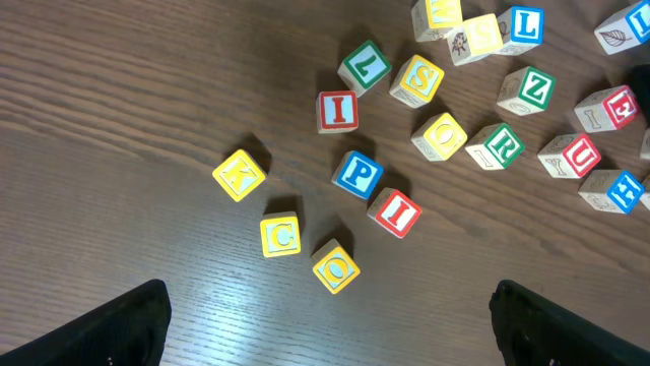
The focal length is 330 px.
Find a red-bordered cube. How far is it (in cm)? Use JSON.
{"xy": [337, 111], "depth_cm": 26.1}
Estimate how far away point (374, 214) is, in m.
0.276
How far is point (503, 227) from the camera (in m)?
0.316
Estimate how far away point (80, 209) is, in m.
0.267
